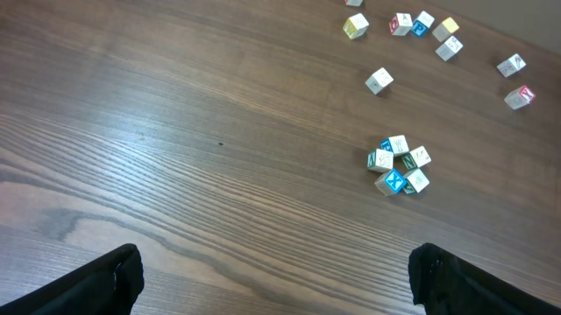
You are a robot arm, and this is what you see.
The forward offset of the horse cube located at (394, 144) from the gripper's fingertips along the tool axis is 35.8 centimetres.
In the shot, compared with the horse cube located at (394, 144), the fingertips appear lower.
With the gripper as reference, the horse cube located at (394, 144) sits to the right.
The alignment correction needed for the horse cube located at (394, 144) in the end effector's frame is 18.6 centimetres right and 11.3 centimetres down.
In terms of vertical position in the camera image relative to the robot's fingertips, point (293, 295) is further down.
